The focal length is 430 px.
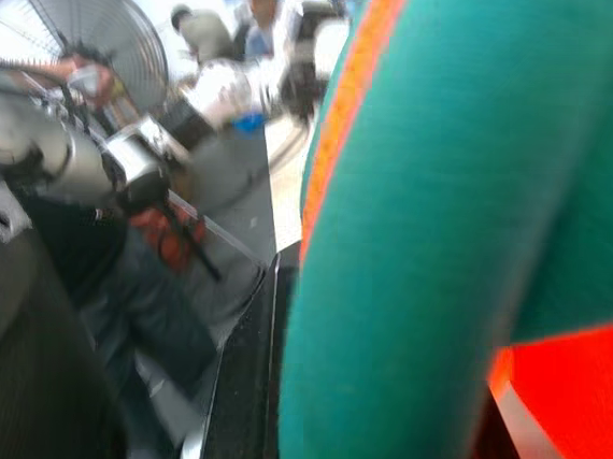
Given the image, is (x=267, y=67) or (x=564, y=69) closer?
(x=564, y=69)

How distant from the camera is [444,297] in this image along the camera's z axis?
2.00 inches

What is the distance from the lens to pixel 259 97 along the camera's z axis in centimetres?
43.8

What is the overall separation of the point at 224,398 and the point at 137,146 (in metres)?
0.388

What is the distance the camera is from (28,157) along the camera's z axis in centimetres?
30.6

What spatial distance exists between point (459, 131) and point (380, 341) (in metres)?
0.026

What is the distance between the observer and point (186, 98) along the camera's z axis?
0.429 m

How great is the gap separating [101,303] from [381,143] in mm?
846

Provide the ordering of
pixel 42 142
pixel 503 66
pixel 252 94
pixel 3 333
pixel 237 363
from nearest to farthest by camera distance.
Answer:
pixel 503 66 → pixel 237 363 → pixel 3 333 → pixel 42 142 → pixel 252 94

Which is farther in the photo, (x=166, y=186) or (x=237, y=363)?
(x=166, y=186)

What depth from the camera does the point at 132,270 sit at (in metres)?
0.829

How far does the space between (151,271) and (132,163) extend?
20.43 inches

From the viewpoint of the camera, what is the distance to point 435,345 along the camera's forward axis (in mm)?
52

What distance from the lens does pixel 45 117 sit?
0.330 metres

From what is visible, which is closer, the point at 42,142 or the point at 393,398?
the point at 393,398

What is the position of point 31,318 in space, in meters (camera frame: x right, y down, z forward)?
(-0.146, 0.047, 0.221)

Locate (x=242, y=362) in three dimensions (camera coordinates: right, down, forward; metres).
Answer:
(-0.010, 0.021, 0.067)

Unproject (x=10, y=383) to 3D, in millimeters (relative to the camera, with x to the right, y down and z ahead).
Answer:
(-142, 74, 199)

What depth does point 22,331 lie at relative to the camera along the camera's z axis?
213 mm

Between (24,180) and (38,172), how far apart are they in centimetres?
1.1

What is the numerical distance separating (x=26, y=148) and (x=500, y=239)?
0.348 meters

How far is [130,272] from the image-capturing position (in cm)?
82.8

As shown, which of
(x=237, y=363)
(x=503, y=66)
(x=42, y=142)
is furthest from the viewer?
(x=42, y=142)
